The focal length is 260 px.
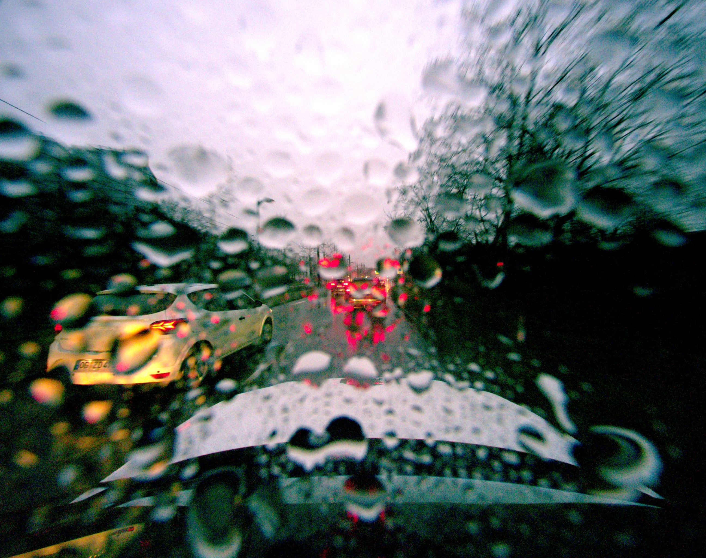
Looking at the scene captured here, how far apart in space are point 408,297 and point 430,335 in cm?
1278

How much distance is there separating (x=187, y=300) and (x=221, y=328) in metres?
0.82

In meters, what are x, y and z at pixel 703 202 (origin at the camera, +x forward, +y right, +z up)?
(6.07, 7.93, 1.71)

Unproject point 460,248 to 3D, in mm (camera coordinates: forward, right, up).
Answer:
(23656, 9219, 2583)

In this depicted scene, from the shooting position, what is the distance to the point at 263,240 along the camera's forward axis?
42.1 meters

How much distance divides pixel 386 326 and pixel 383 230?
14302mm

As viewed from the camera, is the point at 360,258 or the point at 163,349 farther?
the point at 360,258

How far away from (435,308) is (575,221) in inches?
264

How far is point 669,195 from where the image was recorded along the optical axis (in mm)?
6797

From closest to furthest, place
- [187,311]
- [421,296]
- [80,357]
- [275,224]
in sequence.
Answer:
[80,357], [187,311], [421,296], [275,224]

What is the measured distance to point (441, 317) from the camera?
29.2ft

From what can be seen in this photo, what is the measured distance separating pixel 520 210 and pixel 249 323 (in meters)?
12.5

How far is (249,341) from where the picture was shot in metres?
5.31

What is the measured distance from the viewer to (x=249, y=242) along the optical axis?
40059 millimetres

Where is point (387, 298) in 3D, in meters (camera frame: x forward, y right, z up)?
(11.05, 1.22, -0.86)

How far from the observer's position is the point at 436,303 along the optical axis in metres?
13.2

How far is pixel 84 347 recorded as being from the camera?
272 centimetres

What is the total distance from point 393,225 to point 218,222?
14676 millimetres

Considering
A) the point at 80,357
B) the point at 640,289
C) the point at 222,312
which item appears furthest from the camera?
the point at 640,289

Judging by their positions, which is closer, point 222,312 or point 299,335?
point 222,312

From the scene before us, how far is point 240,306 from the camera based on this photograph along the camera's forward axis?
5.13 m

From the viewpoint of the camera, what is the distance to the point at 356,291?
11.1m

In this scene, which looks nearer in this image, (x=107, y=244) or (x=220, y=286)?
(x=220, y=286)
